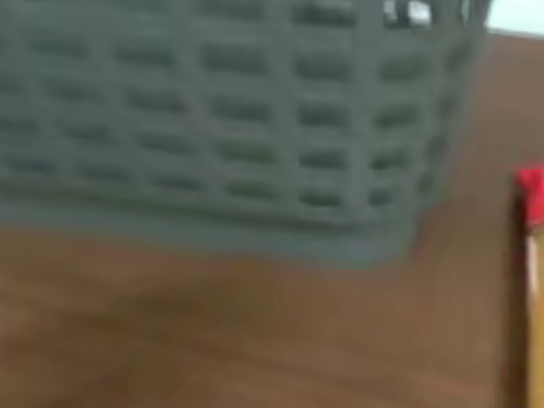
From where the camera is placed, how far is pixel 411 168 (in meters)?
0.31

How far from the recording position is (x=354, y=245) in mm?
345

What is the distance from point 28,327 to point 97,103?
0.11m

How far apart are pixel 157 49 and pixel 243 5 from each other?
4.2 cm

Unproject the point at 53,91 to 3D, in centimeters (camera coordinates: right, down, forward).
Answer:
(-9.2, -4.8, 30.6)

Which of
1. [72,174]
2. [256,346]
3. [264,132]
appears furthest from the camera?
[72,174]

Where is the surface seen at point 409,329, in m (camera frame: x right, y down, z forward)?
(0.067, 0.061, 0.321)

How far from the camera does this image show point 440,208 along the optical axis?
394mm

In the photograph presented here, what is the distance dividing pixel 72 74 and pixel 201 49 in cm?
5.9

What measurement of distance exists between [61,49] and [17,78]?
29mm

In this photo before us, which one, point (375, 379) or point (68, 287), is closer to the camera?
point (375, 379)

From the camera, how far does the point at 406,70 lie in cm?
26.8

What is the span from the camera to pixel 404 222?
0.34m

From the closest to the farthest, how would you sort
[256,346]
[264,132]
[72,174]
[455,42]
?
[455,42] → [264,132] → [256,346] → [72,174]

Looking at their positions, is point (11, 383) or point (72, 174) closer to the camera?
point (11, 383)

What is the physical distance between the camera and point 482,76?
0.52 meters

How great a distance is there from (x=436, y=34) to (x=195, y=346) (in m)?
0.18

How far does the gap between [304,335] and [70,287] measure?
0.12 meters

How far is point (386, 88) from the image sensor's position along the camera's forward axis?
26.9 centimetres

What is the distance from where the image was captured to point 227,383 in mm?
303

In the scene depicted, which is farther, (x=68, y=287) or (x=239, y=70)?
(x=68, y=287)

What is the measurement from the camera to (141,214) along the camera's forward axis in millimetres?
365

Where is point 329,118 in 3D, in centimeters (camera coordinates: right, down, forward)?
(2.5, -3.6, 29.1)
